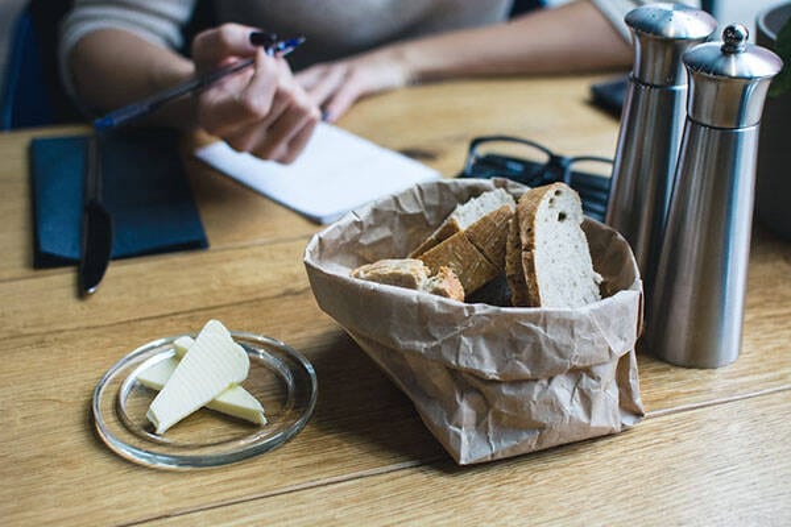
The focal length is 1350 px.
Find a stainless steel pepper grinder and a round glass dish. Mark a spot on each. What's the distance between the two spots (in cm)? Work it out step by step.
Stainless steel pepper grinder: pixel (712, 204), depth ≈ 72.9 cm
Round glass dish: pixel (206, 424), depth ≈ 71.0 cm
Offset across the image ≈ 29.4 cm
Depth offset = 72.9 − 71.0 = 1.9 cm
Total distance = √(offset across the image² + depth offset²) = √(29.4² + 1.9²) = 29.5 cm
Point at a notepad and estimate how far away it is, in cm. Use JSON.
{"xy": [322, 173], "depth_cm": 98.5}
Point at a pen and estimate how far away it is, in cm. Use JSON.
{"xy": [186, 87], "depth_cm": 96.5}
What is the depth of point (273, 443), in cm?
70.0
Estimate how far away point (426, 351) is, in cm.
67.7
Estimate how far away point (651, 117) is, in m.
0.763
